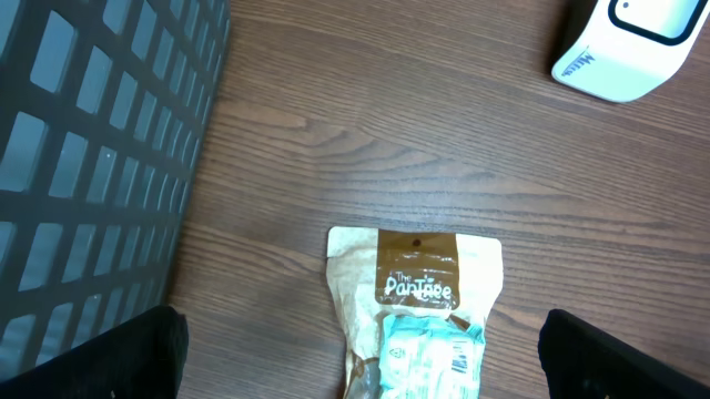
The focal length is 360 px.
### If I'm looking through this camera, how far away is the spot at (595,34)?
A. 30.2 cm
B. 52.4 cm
A

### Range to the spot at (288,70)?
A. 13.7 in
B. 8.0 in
A

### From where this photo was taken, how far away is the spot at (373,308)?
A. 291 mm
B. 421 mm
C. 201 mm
A

